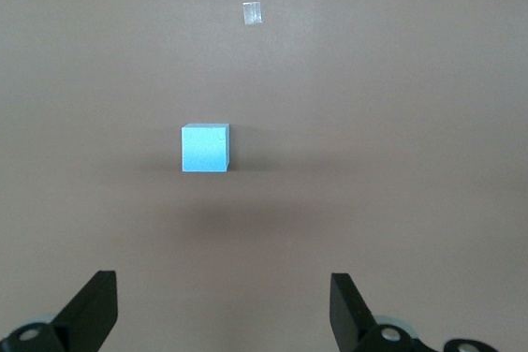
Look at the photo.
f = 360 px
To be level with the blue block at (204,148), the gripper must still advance 12.7 inches.
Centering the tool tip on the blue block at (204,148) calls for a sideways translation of 1.9 inches to the left.
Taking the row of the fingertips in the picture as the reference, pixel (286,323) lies below it.
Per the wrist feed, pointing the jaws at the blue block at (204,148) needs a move up.
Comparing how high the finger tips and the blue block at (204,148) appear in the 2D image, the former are lower.
